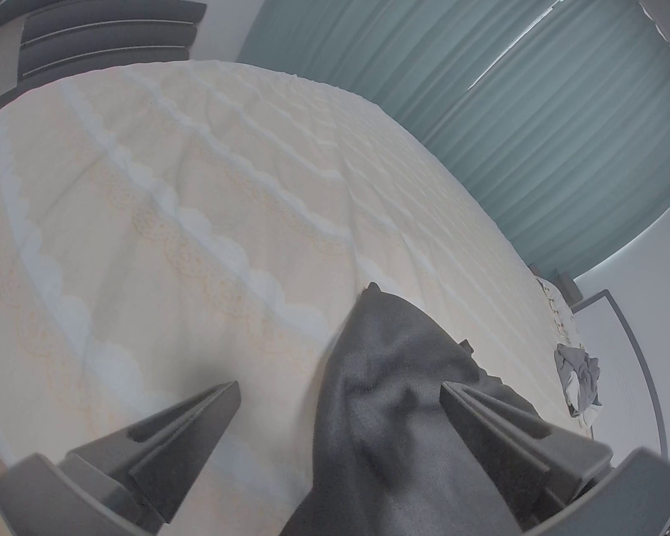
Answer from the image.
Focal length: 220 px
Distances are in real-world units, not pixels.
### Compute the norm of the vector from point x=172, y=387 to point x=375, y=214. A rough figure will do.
Around 219mm, point to point.

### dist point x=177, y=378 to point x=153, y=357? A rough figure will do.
It's about 13mm.

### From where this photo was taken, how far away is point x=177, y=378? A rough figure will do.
66mm from the camera.

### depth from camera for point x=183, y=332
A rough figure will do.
Close to 77mm.

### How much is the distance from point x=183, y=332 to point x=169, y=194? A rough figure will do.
I get 83mm.

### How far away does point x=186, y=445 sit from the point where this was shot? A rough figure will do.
Somewhere near 47mm.

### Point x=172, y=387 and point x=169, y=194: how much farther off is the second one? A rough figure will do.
Just about 42mm.

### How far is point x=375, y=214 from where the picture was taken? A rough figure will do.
It's 227mm away.

